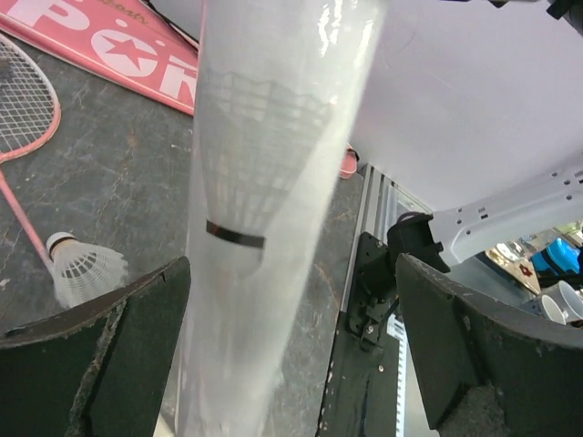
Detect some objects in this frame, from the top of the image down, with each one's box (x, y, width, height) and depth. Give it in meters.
1. pink badminton racket: [0, 34, 61, 238], 0.413 m
2. white shuttlecock: [46, 232, 82, 76], 0.356 m
3. white cup: [519, 294, 47, 31], 0.671 m

